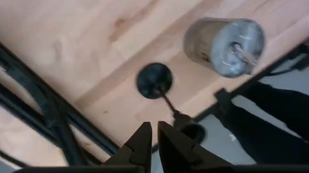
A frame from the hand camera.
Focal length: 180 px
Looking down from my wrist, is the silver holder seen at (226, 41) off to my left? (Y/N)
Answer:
N
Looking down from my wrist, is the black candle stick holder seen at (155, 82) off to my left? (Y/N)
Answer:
N
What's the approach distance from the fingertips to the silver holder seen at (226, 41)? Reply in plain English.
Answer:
The silver holder seen at (226, 41) is 5.1 in ahead.
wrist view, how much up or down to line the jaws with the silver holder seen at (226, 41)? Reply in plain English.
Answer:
Nudge it 1.8 in up.
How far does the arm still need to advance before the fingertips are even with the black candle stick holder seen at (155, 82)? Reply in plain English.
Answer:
That'd be 8.5 in.
